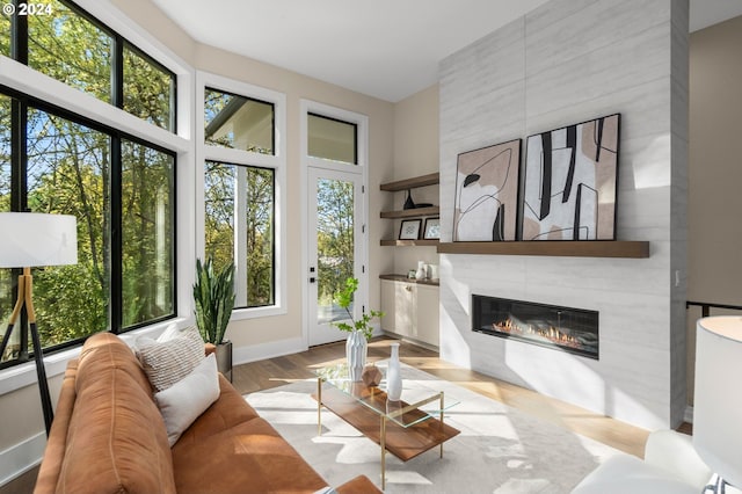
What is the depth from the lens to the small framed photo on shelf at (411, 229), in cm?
508.2
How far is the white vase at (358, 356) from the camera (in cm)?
244.3
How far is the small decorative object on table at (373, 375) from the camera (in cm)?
235.4
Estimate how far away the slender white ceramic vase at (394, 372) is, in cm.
214.5
